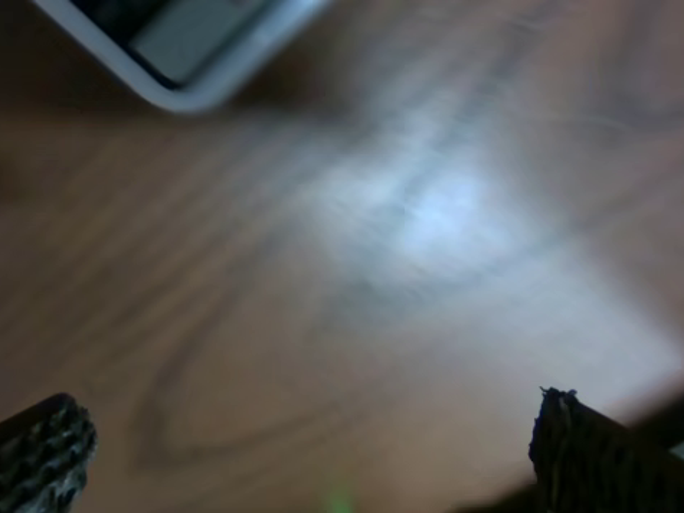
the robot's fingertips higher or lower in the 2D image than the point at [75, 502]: higher
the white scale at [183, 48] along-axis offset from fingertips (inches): 1.5
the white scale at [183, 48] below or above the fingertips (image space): above
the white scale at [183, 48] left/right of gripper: left
